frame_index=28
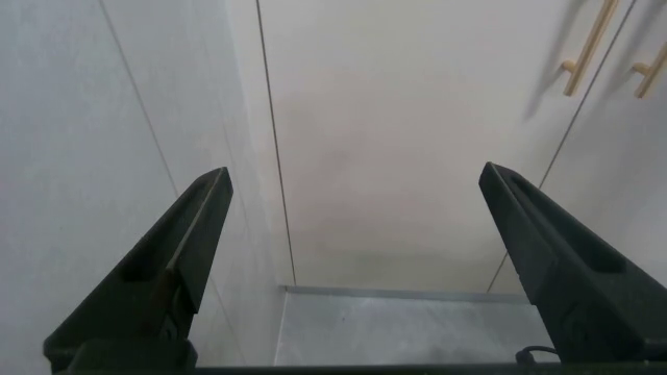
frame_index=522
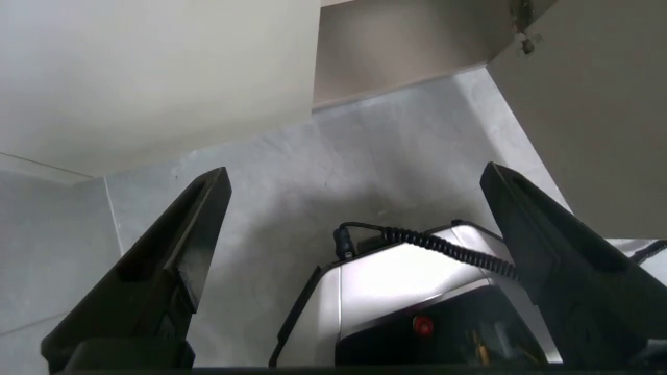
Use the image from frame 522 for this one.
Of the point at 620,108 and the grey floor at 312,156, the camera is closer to the point at 620,108.
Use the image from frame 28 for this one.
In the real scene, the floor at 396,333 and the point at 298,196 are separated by 41 cm, point to point.
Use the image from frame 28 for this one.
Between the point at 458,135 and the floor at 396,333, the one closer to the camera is the point at 458,135.
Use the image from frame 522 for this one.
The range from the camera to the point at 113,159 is 51 cm.
